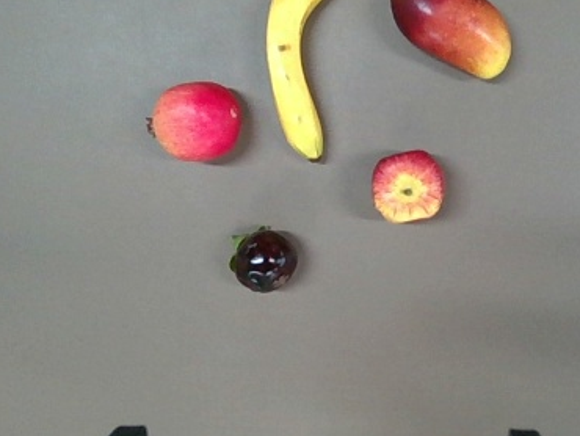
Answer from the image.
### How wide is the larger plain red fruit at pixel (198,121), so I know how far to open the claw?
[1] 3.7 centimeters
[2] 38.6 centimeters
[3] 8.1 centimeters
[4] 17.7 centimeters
3

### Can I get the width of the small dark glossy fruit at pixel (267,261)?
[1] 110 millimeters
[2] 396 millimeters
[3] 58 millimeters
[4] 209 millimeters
3

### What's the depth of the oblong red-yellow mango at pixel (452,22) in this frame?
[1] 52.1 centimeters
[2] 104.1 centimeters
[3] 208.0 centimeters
1

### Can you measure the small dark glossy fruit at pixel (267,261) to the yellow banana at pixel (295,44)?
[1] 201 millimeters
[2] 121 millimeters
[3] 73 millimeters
1

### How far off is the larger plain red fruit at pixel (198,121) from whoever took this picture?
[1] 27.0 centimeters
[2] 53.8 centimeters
2

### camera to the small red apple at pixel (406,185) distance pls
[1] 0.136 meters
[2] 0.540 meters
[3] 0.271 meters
2

